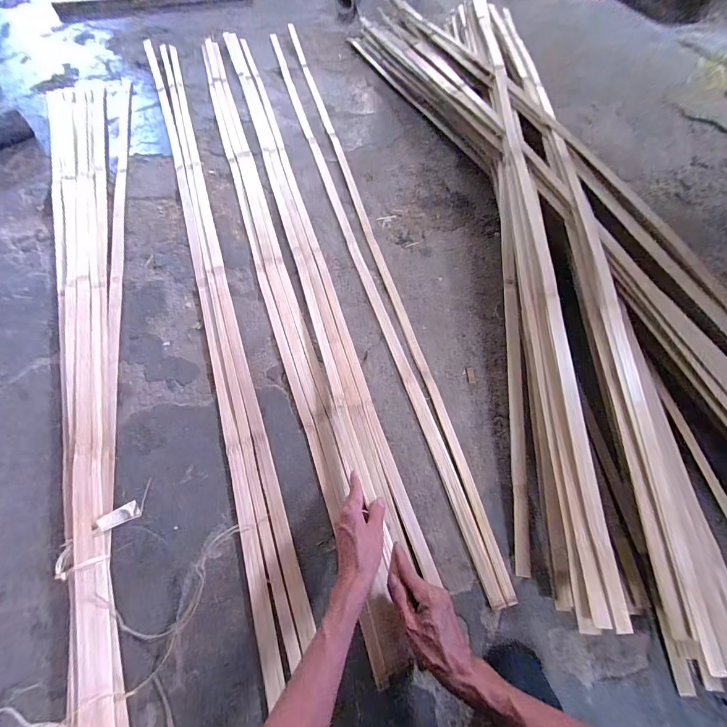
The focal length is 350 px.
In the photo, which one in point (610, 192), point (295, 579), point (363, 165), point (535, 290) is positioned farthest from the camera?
point (363, 165)

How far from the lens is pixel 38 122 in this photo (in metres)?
1.05

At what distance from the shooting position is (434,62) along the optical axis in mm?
1099

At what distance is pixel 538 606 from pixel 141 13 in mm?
2375

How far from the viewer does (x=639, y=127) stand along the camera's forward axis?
3.594 feet

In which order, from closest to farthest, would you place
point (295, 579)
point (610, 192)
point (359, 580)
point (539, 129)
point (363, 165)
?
point (359, 580)
point (295, 579)
point (610, 192)
point (539, 129)
point (363, 165)

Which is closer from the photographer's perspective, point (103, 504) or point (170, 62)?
point (103, 504)

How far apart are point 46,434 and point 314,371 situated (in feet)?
1.63

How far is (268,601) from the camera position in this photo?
506mm

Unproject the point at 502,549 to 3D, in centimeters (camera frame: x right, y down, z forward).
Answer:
(21.4, 28.6, 53.6)

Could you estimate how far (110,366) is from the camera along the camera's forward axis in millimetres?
682

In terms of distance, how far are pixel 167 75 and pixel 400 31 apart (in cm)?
82.8

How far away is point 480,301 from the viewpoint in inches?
30.58

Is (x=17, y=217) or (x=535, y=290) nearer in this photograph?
(x=535, y=290)

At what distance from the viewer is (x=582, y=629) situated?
17.63 inches

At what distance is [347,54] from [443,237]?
961mm

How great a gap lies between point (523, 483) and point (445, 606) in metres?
0.24

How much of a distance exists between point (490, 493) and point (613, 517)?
0.19m

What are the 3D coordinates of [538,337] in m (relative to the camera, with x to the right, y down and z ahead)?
(0.314, -0.047, 0.627)

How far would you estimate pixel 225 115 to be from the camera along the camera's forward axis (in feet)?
3.62

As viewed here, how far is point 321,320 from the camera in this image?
2.390ft

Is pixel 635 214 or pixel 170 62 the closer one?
pixel 635 214

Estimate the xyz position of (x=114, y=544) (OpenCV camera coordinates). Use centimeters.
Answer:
(-37.9, 27.5, 53.1)
